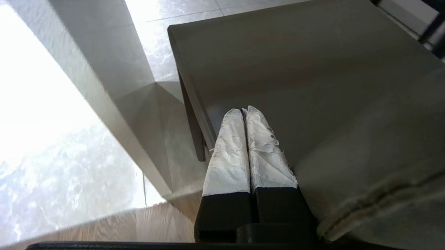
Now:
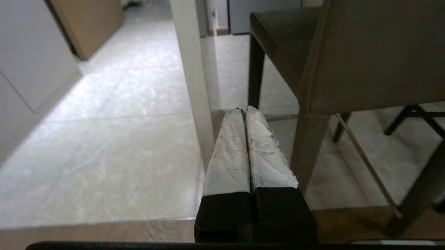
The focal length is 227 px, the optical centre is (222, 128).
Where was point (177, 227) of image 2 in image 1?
[128, 219]
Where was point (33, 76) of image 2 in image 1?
out of view
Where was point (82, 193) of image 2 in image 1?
[12, 208]
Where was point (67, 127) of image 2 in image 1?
out of view
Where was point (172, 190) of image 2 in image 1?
[117, 183]
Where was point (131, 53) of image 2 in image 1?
hidden
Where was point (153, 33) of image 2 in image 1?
out of view
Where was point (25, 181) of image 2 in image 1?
out of view
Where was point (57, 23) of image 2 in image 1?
out of view
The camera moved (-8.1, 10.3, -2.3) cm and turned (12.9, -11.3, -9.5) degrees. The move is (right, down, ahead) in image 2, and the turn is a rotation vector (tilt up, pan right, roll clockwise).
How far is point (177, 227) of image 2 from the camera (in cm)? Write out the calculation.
Match in image 1: (128, 219)
Lens distortion: small
With the camera's turn undone = (128, 219) rotated by (-12.9, 11.3, 9.5) degrees = (151, 261)
Parallax in y = 261 - 227 = 34 px
Pixels from centre = 261 - 128 = 133 px
Depth = (focal length × move down - pixels from centre × move ahead) / parallax = (227 × 10.3 - 133 × (-2.3)) / 34 = (2338.1 - (-305.9)) / 34 = 2644 / 34 = 77.8 cm
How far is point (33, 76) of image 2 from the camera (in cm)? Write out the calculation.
Match in image 1: out of view, so can't triangulate
Estimated depth ≈ 123.6 cm
